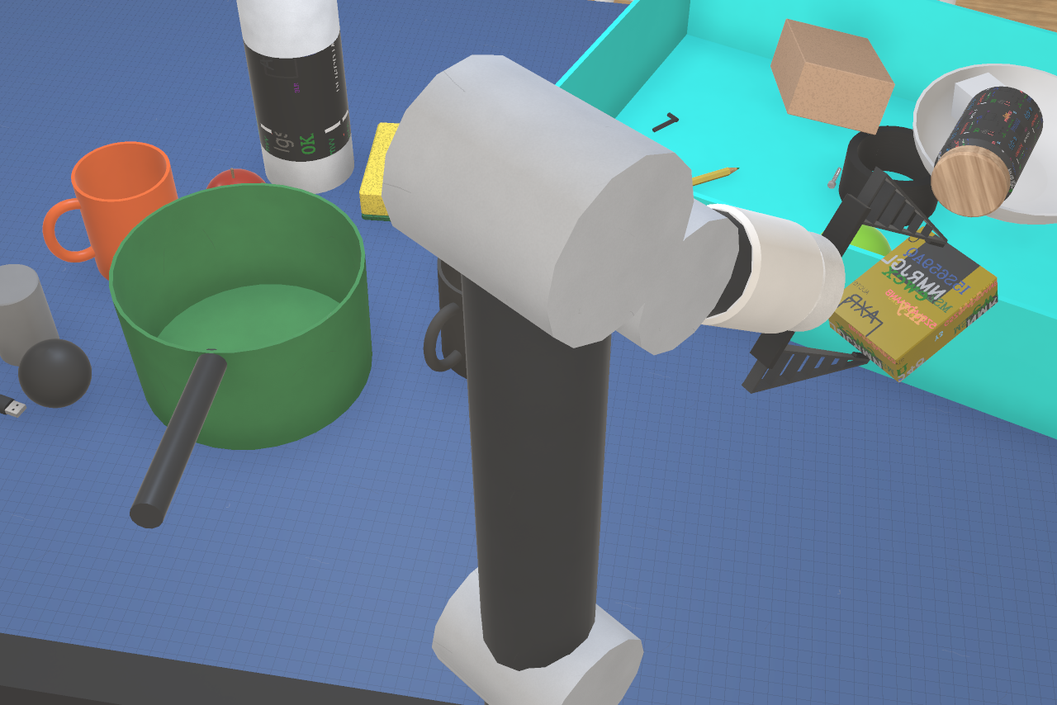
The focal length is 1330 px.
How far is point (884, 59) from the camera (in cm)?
138.5
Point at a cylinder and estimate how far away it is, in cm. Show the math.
Pixel: (22, 313)
Opposite edges: (29, 267), (29, 347)
Size in pixels = 347 - 267 = 80 px
Actual size: about 6.8 cm
Distance = focal length * actual size / size in pixels = 1330 * 6.8 / 80 = 113.0 cm
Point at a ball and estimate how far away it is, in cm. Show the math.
Pixel: (54, 373)
Opposite edges: (54, 338), (54, 407)
Size in pixels = 407 - 338 = 69 px
Actual size: about 5.5 cm
Distance = focal length * actual size / size in pixels = 1330 * 5.5 / 69 = 106.0 cm
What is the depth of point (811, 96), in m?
1.254
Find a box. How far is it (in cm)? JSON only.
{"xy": [831, 77], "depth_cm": 124.4}
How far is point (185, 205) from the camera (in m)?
1.109
